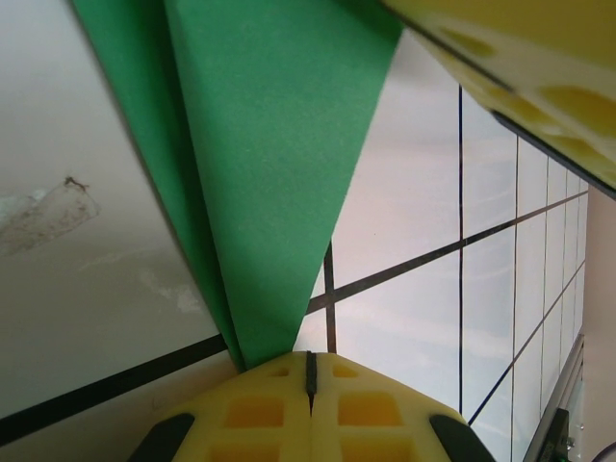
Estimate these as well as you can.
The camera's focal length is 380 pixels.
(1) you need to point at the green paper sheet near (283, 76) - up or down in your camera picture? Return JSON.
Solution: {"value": "up"}
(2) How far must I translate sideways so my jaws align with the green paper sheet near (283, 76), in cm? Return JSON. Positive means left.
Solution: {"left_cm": 0.5}
